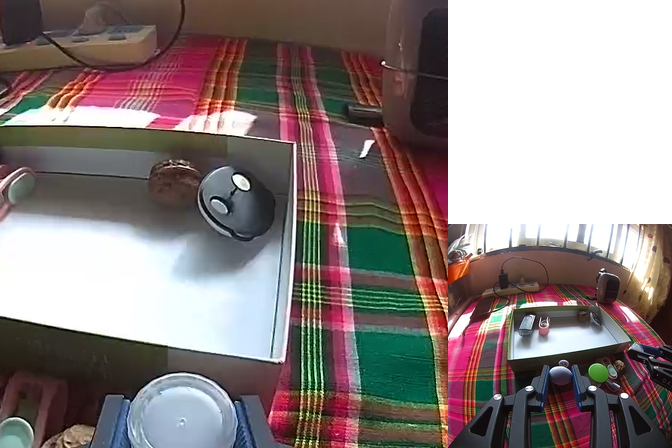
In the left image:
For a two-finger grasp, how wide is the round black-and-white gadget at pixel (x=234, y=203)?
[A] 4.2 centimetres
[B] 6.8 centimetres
[A] 4.2 centimetres
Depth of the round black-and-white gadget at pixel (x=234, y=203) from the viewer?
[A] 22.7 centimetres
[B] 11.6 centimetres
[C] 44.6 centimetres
[A] 22.7 centimetres
